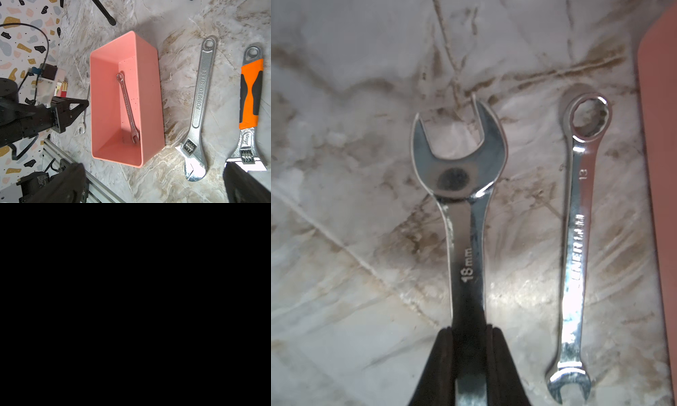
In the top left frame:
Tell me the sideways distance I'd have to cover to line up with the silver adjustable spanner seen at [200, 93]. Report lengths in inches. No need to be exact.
Maybe 3 inches right.

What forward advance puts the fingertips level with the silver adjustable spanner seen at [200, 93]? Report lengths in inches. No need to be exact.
Roughly 7 inches ahead of the tips.

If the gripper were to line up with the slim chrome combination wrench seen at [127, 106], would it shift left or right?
Going by the photo, left.

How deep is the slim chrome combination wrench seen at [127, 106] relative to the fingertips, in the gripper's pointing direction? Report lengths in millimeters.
It's 260 millimeters.

